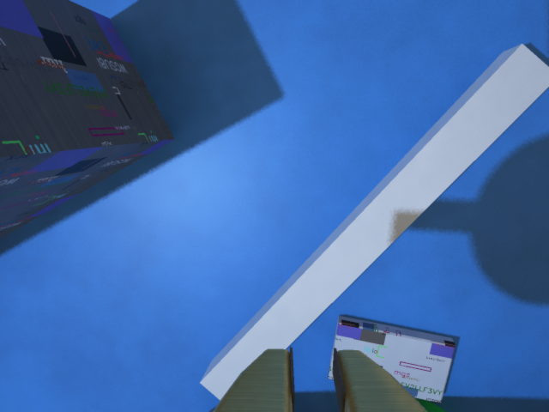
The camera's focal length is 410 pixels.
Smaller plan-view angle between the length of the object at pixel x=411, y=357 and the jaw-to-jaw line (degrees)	7
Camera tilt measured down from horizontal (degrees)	75
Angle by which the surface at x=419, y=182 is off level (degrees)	0
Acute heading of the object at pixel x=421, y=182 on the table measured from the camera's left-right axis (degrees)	50
